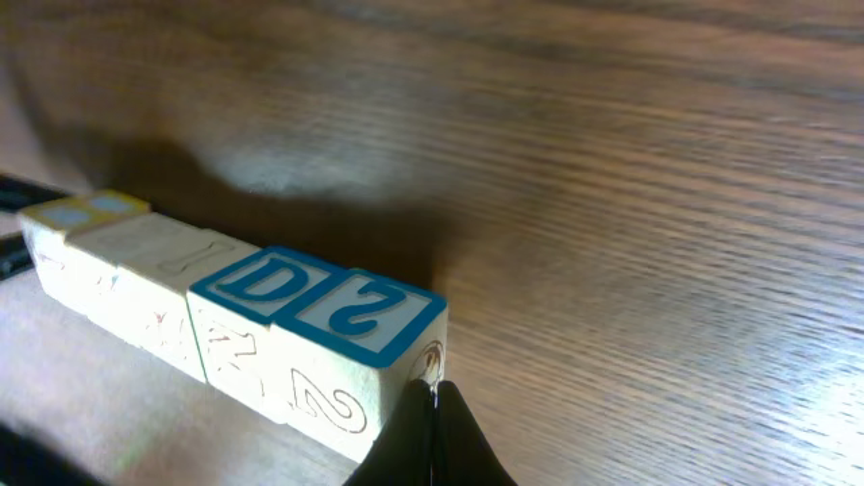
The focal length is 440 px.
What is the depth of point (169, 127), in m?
0.145
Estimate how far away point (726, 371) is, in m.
0.096
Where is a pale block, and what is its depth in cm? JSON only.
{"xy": [157, 274], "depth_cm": 12.2}
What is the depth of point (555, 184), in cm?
9.8
